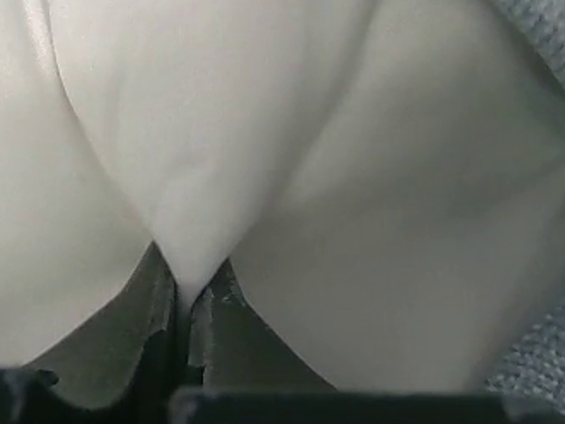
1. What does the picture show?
A close-up of smooth, pale, creased material pinched between dark gripper fingers, with grey woven fabric at the right edge.
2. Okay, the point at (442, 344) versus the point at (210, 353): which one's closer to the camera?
the point at (210, 353)
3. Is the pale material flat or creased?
It is creased, with folds gathering toward the gripper's fingertips.
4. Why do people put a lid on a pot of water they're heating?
The lid traps heat and steam, so the water boils sooner.
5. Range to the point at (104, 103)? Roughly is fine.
approx. 13 cm
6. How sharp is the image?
It is fairly soft and slightly blurry, with little fine detail on the pale material.
